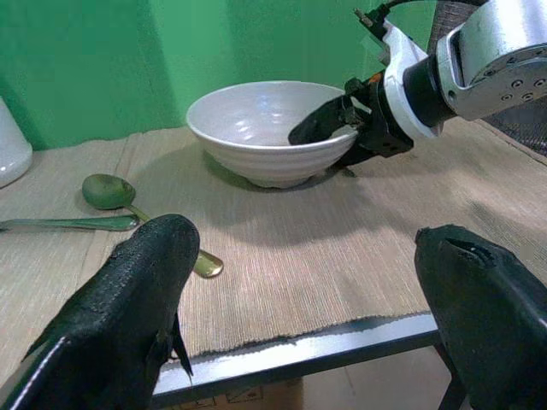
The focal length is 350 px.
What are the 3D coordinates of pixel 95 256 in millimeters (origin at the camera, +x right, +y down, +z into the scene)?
(-136, 38, 261)

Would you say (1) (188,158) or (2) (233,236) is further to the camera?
(1) (188,158)

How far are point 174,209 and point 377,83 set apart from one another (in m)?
0.19

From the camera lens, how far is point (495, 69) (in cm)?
18.5

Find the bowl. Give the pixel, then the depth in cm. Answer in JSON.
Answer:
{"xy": [266, 129], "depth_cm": 36.3}

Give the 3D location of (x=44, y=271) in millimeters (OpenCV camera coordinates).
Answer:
(-169, 48, 252)

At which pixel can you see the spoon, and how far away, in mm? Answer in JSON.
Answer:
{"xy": [111, 192], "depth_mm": 310}

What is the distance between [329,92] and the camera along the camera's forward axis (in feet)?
1.11

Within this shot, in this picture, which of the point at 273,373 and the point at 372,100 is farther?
the point at 372,100

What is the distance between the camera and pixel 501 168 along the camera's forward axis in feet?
1.04

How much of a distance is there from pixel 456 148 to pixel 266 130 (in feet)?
0.65

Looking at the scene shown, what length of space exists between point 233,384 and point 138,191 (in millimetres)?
212

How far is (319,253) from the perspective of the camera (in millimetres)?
245

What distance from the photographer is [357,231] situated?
0.26 meters

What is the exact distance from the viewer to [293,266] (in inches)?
9.28

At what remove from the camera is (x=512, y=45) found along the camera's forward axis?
175 millimetres

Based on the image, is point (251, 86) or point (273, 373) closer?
point (273, 373)

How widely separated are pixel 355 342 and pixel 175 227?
141mm

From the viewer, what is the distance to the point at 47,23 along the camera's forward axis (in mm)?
354
